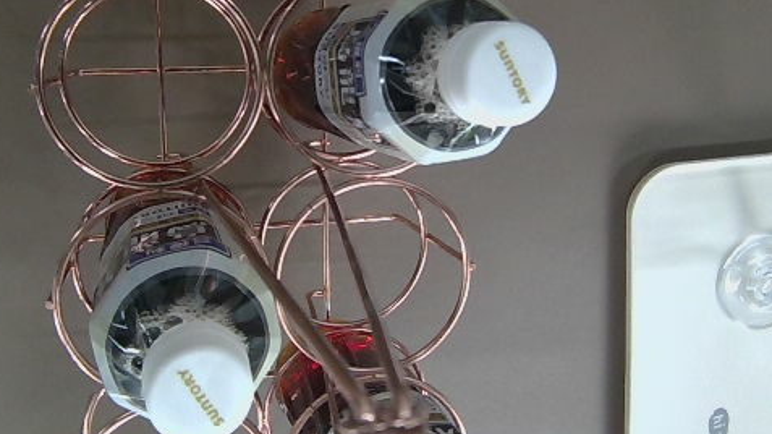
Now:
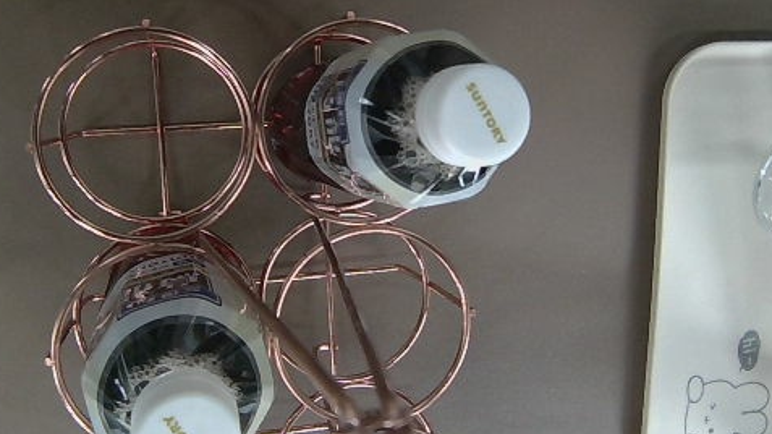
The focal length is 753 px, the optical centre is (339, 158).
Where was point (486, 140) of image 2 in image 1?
moved
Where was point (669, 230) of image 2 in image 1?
[639, 327]
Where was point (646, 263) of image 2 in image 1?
[620, 356]
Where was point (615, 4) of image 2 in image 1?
[580, 132]
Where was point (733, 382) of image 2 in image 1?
out of view
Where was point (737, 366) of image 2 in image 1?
out of view
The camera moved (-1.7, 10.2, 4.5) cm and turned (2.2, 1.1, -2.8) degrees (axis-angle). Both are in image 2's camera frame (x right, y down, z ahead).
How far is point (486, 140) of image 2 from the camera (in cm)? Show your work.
Same point in image 1: it moved, so can't triangulate
Depth ≈ 21.6 cm
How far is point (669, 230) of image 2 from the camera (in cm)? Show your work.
Same point in image 1: (639, 327)
Lens distortion: small
With the camera's turn undone = (639, 327) rotated by (-2.2, -1.1, 2.8) degrees = (616, 370)
Disparity in y = 370 − 230 = 140 px
Pixels from centre = 370 − 158 = 212 px
Depth = (focal length × move down − pixels from centre × move ahead) ÷ disparity = (753 × 10.2 − 212 × 4.5) ÷ 140 = (7680.6 − 954) ÷ 140 = 6726.6 ÷ 140 = 48.0 cm
